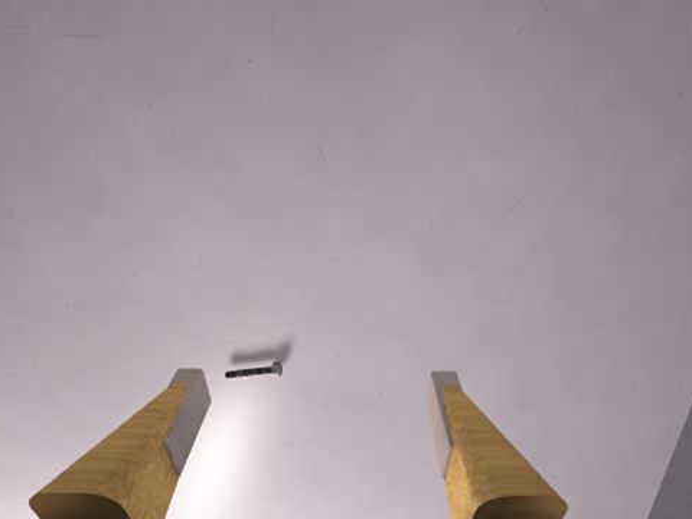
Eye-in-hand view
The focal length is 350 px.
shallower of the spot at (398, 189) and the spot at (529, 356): spot at (398, 189)
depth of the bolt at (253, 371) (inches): 9.3
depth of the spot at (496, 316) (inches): 8.4
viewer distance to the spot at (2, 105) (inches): 6.5
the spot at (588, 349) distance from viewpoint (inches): 8.7
